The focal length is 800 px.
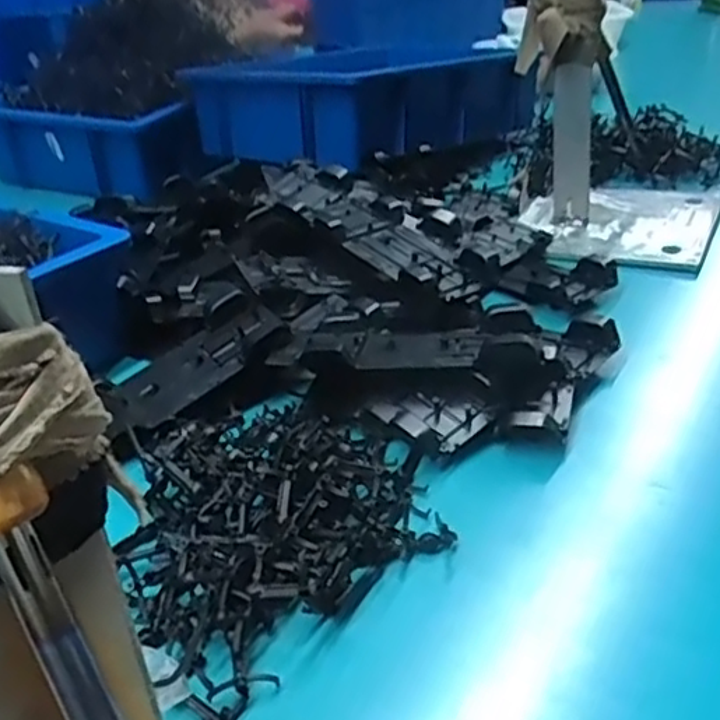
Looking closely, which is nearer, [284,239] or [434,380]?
[434,380]

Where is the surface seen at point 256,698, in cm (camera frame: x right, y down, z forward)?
(-5.0, 16.2, 38.1)

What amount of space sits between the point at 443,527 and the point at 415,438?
0.069 meters

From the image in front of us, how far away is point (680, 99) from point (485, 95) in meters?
0.940

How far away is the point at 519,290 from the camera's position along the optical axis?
71.9 cm

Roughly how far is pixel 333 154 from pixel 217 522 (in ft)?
1.823

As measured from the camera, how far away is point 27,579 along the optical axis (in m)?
0.197

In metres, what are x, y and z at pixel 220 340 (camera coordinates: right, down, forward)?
(-0.108, -0.015, 0.612)

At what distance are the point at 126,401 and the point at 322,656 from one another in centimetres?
26.0

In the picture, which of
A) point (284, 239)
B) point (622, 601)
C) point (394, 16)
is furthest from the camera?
point (394, 16)

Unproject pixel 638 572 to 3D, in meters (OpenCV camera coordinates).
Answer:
(0.150, 0.115, 0.435)

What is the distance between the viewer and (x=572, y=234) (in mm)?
823

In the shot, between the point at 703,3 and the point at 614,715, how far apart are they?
1.775 meters

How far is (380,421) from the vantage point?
552 mm

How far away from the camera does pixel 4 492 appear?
0.625 ft

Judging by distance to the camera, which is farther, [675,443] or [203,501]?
[675,443]

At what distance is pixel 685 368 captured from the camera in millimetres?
603

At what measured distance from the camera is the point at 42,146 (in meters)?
1.020

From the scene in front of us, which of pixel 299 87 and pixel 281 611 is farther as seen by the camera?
pixel 299 87

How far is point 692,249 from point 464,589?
46.9 centimetres

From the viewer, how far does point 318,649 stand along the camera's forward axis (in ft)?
1.344

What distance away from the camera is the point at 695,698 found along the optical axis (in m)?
0.356

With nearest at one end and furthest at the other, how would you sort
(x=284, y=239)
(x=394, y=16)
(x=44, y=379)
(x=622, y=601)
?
(x=44, y=379)
(x=622, y=601)
(x=284, y=239)
(x=394, y=16)
